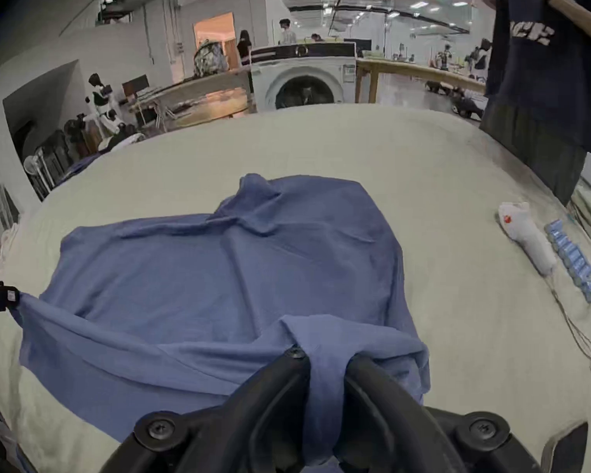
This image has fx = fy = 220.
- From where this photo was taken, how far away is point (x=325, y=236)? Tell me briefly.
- Maybe 24.1 centimetres.
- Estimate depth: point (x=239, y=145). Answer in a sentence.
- It's about 51.5 centimetres away.
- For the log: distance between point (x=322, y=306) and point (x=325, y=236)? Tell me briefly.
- roughly 8.0 centimetres
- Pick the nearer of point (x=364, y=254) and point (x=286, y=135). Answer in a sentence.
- Point (x=364, y=254) is the nearer one.
